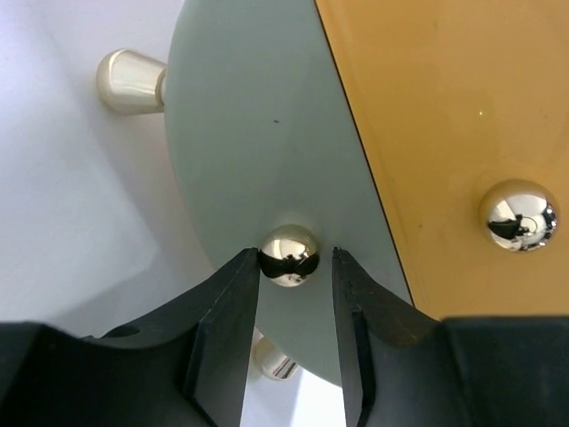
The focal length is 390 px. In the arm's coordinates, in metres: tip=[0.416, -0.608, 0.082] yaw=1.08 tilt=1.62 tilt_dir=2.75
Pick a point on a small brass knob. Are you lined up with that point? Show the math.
Small brass knob: at (519, 217)
Spot straight below the gripper: (292, 257)
Gap right in the picture ~ 0.001 m
Gap up in the picture ~ -0.012 m, ignoring height (the point only appears above the landing spot because of the viewpoint)
Picture right, in the arm's axes = (cos(yaw), sin(yaw)) = (cos(1.08), sin(1.08)) = (0.471, 0.882)
Picture up, in the arm's axes = (-sin(yaw), cos(yaw)) = (-0.882, 0.471)
Move = gap right * picture right + gap up * picture up = 0.001 * (0.471, 0.882) + (-0.012) * (-0.882, 0.471) = (0.011, -0.005) m
Goal = tip + move = (0.416, -0.608) + (0.011, -0.005) = (0.427, -0.613) m
Length of the move = sqrt(0.011**2 + (-0.005)**2) = 0.012 m
Lined up (within 0.02 m)? 0.012 < 0.02, so yes
